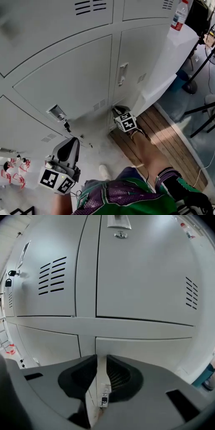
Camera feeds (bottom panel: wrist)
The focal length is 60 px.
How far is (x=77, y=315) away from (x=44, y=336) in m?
0.107

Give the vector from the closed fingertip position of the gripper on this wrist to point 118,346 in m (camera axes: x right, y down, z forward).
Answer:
(0.037, -0.011, 0.008)

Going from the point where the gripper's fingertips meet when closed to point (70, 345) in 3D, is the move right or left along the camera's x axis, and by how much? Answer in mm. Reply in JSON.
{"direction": "left", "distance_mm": 52}

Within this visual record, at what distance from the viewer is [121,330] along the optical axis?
10.9cm

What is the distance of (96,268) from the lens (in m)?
0.071

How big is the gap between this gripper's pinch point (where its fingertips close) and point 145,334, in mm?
95

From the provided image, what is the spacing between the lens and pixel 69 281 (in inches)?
2.93

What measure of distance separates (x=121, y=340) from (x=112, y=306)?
0.201 feet

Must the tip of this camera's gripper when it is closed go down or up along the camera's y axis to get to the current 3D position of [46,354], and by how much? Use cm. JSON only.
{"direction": "down", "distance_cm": 3.8}

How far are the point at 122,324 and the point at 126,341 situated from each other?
31 millimetres

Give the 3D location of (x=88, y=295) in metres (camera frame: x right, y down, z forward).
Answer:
(-0.025, -0.037, 0.082)

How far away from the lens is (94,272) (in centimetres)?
7.3

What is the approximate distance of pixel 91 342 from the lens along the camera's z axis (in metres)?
0.113

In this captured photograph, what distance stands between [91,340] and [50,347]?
10.9cm

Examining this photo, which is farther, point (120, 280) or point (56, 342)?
point (56, 342)

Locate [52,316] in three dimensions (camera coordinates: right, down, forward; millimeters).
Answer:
(-99, -13, 91)

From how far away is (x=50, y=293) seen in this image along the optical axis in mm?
78

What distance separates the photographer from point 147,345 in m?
0.113

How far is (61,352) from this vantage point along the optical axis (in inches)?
4.40

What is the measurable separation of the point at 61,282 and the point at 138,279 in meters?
0.114

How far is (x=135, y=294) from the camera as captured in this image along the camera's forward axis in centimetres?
8.1

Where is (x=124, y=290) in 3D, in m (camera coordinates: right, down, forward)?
(0.023, -0.043, 0.080)

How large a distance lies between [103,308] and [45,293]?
0.110 meters
